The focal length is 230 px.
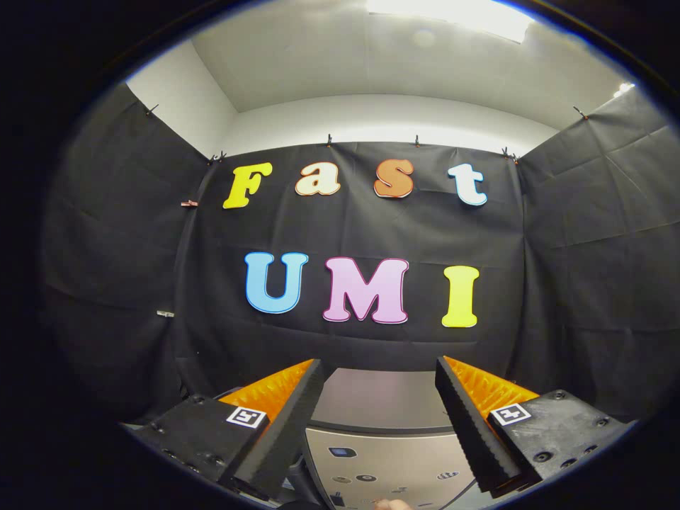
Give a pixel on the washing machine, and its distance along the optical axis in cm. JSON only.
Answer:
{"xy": [378, 401], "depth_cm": 36.1}

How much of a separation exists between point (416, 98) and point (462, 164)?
45.24 inches

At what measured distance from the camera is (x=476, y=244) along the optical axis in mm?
889

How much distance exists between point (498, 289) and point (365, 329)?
0.60 metres

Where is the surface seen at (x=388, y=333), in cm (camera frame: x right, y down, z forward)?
(18.7, 36.2, 87.0)

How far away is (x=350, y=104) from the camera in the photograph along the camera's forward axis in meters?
1.54

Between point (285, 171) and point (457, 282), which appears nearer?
point (457, 282)

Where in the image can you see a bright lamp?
(449,14)

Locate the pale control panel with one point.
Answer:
[389, 467]

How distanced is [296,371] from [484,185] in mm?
1191

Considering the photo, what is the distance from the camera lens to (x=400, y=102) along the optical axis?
4.839 ft

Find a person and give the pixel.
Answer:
(392, 504)

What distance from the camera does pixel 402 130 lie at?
1.31m

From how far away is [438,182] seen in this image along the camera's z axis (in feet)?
3.27

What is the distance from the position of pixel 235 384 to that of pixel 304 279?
758 millimetres

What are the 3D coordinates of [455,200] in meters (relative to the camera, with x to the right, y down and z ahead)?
(0.523, -0.302, 0.956)

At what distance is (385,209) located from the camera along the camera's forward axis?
1.02 m

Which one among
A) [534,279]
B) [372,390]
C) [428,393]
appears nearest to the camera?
[428,393]

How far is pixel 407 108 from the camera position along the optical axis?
1.43 metres

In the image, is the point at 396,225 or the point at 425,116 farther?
the point at 425,116

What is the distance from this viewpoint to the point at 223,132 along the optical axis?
1.74m
